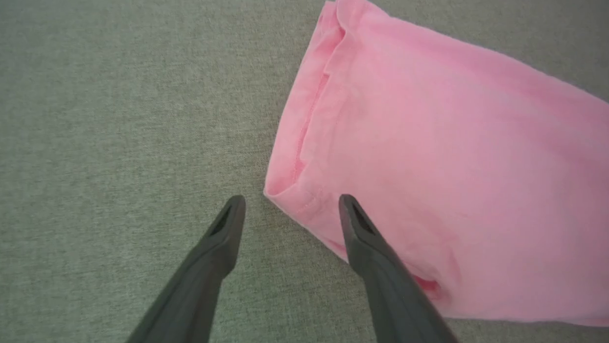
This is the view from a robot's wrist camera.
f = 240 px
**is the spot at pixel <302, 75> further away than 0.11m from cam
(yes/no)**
yes

